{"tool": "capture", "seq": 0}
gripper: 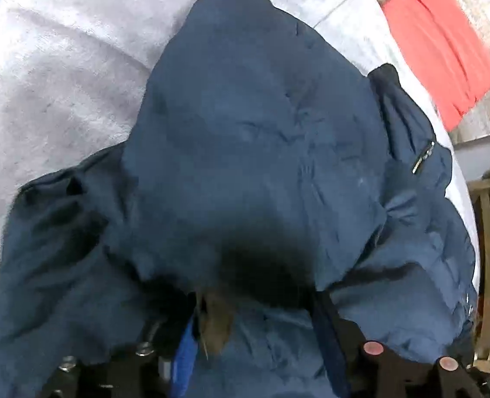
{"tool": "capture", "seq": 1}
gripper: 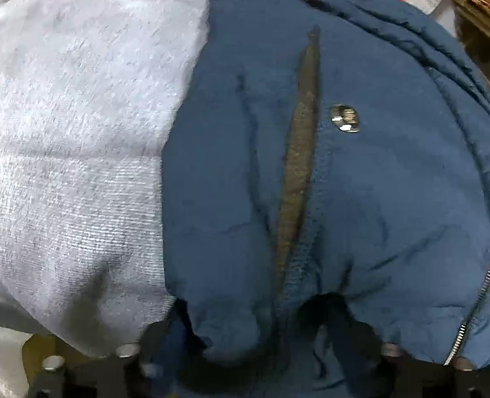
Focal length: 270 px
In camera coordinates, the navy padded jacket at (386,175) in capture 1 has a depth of 11.6cm.
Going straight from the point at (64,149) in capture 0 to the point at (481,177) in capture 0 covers 130.8cm.
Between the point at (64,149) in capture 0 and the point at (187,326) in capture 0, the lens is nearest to the point at (187,326) in capture 0.
